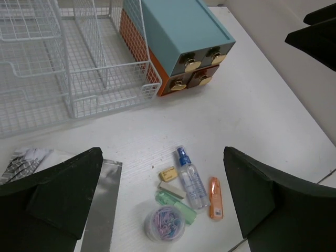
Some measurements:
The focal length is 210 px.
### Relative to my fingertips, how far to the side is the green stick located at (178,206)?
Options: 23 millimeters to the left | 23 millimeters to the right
23 millimeters to the right

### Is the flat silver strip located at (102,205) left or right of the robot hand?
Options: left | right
left

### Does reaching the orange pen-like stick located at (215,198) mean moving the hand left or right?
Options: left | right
right

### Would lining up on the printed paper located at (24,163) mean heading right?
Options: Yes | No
No

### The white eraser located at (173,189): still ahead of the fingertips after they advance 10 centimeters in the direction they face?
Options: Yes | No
No

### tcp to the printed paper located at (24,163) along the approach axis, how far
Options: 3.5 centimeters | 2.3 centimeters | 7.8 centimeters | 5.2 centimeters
7.8 centimeters

